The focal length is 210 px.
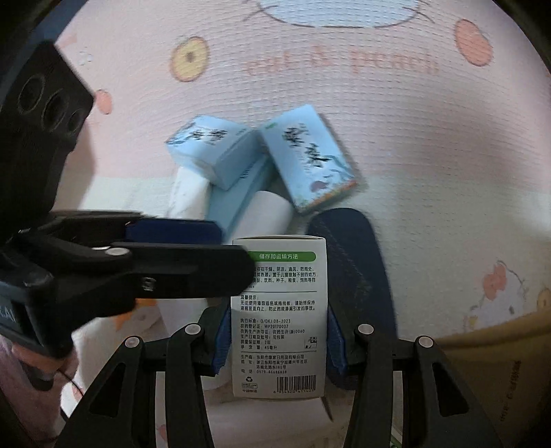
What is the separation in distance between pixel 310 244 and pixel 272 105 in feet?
0.690

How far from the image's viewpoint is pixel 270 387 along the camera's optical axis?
8.5 cm

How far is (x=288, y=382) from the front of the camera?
0.086 m

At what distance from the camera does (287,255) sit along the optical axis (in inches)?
4.06

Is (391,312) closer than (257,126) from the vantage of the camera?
Yes

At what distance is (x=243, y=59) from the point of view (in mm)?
197

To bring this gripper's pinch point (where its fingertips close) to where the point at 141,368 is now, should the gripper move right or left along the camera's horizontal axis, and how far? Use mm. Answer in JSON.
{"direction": "left", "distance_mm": 50}

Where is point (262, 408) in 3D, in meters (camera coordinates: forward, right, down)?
(0.136, -0.011, 0.151)

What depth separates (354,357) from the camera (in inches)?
2.58

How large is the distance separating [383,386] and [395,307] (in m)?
0.137

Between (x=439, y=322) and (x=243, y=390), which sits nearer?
(x=243, y=390)

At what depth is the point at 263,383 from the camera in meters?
0.086

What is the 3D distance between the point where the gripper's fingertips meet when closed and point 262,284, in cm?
3.2

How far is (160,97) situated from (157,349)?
0.295m

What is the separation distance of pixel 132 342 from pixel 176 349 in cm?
2.2

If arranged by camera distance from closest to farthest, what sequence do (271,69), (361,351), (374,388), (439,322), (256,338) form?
(374,388) < (361,351) < (256,338) < (439,322) < (271,69)

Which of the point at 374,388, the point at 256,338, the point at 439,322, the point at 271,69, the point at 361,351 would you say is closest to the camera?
the point at 374,388

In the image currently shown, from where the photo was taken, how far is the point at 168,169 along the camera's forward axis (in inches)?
10.92

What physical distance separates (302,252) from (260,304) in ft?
0.106

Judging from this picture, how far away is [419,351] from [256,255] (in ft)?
0.285

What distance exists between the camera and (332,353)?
0.081 meters

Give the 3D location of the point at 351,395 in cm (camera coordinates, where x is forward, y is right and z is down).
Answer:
(13.0, 6.4, 13.6)

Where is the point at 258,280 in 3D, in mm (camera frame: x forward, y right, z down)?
(101, -8, 23)

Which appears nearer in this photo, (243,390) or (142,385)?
(142,385)

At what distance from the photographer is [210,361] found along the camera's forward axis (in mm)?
65

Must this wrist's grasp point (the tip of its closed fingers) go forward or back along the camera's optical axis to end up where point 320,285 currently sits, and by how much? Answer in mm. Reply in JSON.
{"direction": "back", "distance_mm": 30}

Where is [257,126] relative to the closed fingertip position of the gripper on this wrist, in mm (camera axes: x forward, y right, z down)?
(118, -23, -172)
